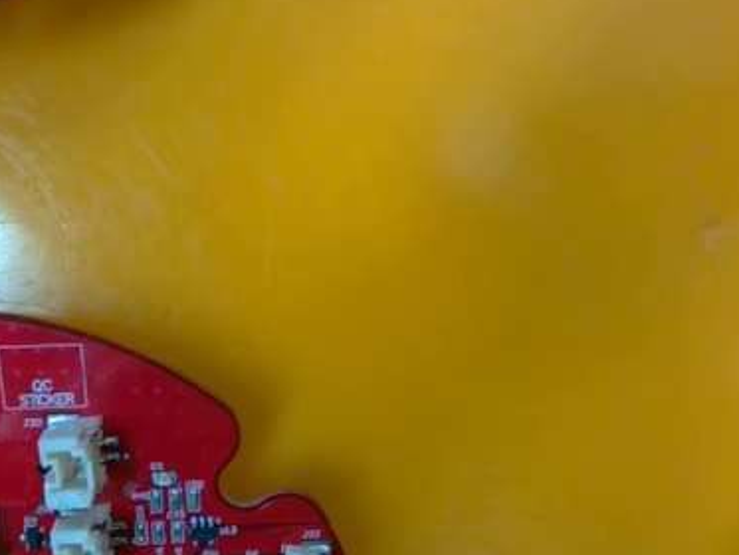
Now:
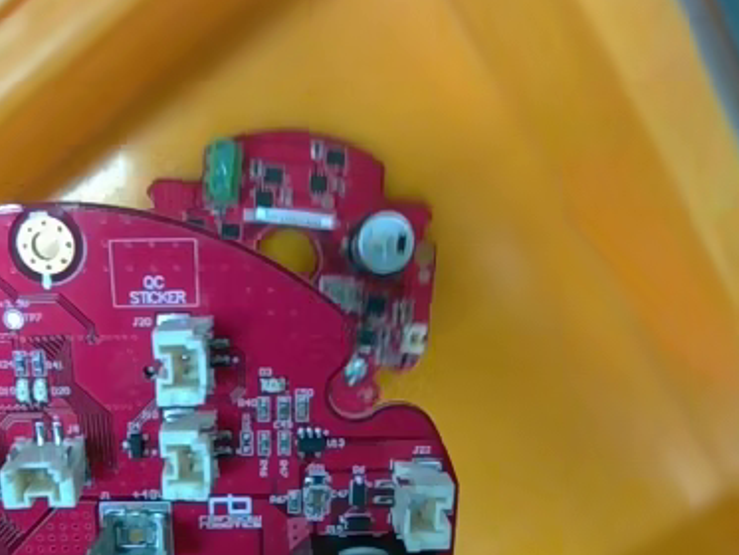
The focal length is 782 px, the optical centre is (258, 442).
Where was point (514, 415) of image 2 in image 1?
out of view
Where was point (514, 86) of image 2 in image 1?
out of view
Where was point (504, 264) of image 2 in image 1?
out of view
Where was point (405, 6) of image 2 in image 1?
out of view
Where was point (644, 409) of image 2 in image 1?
out of view
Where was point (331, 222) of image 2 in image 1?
out of view
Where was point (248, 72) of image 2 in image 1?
out of view
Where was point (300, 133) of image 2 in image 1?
out of view
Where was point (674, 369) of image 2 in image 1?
out of view
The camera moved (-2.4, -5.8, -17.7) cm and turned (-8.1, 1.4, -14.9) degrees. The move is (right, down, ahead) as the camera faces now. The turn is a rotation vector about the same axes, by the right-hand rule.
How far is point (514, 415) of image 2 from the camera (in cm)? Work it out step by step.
Match in image 1: out of view, so can't triangulate
Depth by eye ≈ 26.1 cm
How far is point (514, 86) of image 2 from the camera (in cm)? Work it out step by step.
Match in image 1: out of view, so can't triangulate
Depth by eye ≈ 22.4 cm
